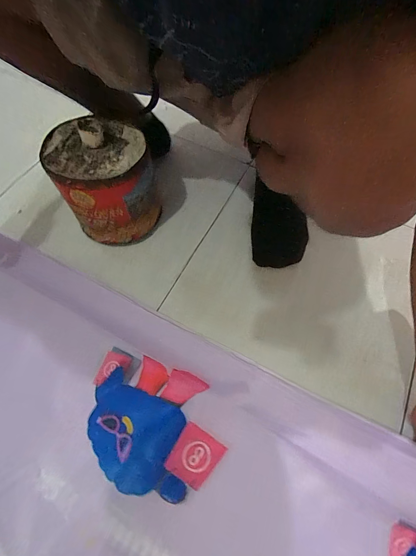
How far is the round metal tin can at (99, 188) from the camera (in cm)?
46.3
